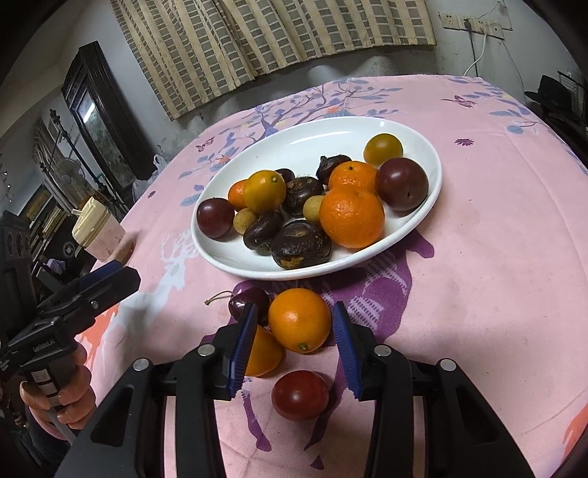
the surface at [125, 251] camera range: 31 cm.
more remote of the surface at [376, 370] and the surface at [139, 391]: The surface at [376, 370].
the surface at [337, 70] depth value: 77 cm.
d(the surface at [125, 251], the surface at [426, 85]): 71 cm.
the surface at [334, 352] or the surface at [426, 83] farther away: The surface at [426, 83].
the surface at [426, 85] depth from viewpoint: 35 cm.
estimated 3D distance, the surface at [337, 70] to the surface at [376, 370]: 111 cm.
